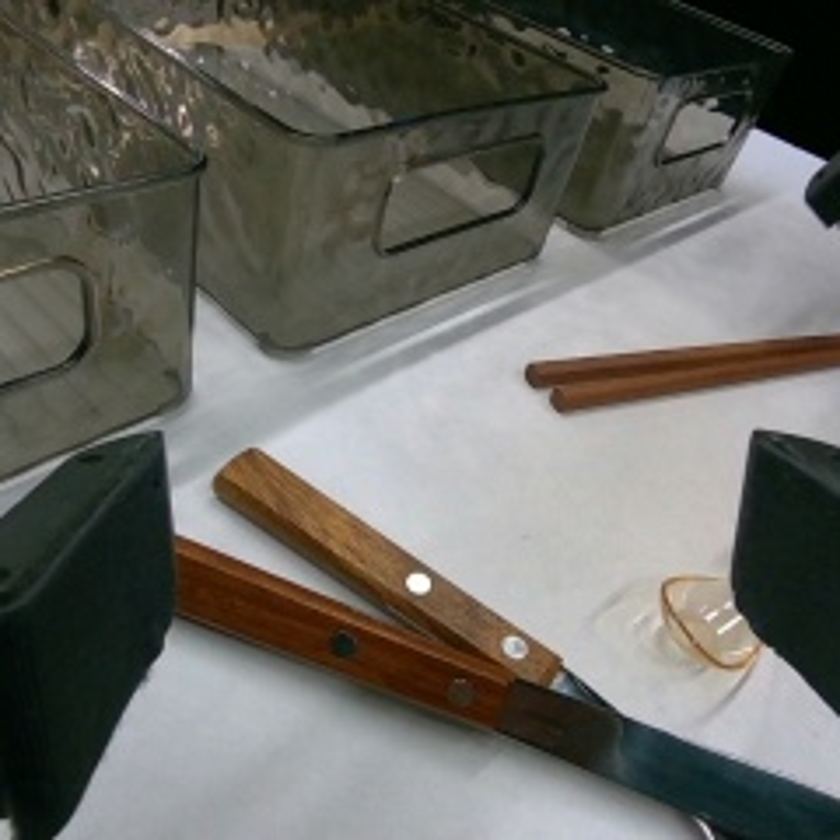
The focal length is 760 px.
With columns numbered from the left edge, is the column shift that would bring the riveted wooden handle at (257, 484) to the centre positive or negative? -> positive
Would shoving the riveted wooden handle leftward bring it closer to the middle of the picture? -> no
